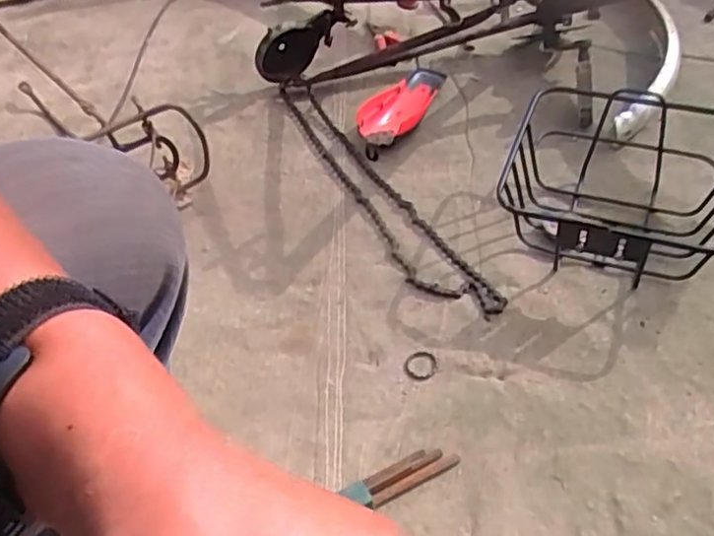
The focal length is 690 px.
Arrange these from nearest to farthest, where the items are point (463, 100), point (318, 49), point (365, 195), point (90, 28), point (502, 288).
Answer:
1. point (502, 288)
2. point (365, 195)
3. point (463, 100)
4. point (318, 49)
5. point (90, 28)

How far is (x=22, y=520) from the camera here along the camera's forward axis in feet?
0.778

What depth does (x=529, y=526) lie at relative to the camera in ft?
2.129

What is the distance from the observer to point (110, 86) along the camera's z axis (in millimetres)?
1238

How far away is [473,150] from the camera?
3.208 feet

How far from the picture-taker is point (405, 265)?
0.865 meters

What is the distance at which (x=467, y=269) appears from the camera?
2.756 ft

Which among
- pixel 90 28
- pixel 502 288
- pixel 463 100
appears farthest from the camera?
pixel 90 28

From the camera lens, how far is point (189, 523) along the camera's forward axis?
18.1 cm

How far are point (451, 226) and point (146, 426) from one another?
73.0cm

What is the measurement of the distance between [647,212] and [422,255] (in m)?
0.290

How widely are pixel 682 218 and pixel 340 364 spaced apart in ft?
1.492

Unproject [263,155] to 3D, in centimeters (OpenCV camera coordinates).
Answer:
(-14.2, -17.2, 105.5)

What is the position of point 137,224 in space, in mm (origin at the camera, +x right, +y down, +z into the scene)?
(-113, -23, 360)

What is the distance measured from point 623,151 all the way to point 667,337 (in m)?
0.281

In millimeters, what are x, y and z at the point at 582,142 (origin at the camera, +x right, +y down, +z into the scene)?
(307, -171, 918)

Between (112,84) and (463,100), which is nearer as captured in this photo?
(463,100)

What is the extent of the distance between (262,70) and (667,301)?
0.722 m

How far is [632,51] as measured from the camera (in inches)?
41.00

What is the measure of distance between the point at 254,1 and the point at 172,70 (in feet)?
0.736

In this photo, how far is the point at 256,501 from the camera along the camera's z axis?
186mm

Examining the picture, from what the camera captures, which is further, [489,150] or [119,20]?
[119,20]

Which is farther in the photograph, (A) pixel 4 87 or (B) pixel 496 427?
(A) pixel 4 87
